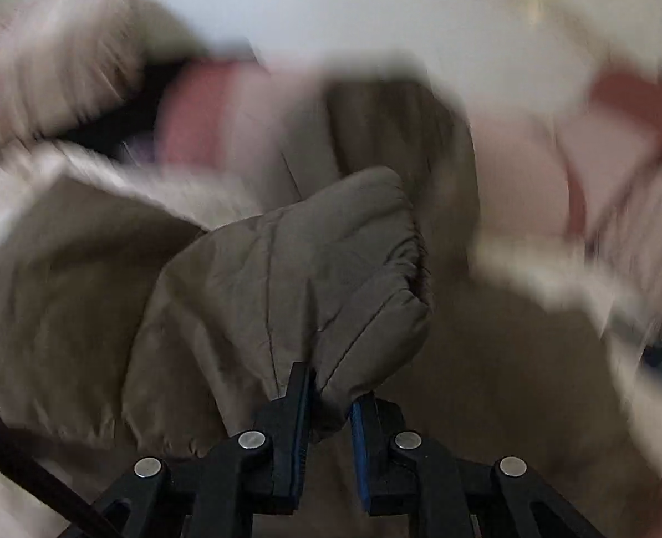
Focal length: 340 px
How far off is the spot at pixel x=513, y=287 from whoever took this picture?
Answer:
39.8 cm
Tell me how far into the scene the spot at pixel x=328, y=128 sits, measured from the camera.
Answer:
34.1 cm
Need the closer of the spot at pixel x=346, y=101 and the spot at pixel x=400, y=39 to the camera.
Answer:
The spot at pixel x=346, y=101
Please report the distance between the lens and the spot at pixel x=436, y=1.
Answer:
54.8 cm
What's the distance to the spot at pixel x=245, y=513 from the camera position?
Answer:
5.5 cm
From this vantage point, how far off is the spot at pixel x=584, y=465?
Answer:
19.8 cm
